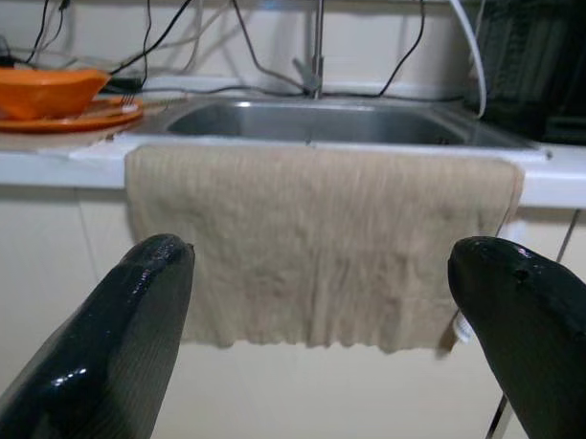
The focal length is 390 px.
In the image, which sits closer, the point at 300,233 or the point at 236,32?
the point at 300,233

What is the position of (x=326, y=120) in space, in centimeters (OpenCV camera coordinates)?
(7.0, -21.3, 81.6)

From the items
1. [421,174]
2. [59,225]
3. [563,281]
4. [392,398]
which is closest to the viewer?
[563,281]

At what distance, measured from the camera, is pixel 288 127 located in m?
0.82

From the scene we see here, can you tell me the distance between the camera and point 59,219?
443 mm

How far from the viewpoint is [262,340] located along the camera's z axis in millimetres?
510

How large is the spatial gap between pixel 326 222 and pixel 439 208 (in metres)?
0.12

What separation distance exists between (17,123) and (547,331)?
557mm

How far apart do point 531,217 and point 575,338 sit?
42.4 cm

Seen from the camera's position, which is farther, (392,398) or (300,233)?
(392,398)

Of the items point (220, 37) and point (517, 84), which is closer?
point (517, 84)

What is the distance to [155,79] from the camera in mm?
888

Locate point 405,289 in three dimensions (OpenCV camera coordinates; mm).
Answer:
(131, 82, 450)

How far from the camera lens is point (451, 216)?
399 millimetres

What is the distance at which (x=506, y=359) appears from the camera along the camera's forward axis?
81 mm

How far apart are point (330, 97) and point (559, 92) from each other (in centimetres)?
46.9

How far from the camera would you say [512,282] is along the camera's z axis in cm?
7.6

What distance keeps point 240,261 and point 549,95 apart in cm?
46.7

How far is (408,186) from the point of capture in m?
0.39

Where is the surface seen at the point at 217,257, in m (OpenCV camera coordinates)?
(-0.086, 0.043, 0.435)

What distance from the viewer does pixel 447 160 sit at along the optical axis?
0.40 meters

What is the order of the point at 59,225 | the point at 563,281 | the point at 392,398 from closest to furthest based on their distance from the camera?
the point at 563,281 → the point at 59,225 → the point at 392,398

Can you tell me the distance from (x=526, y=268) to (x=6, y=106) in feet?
2.04
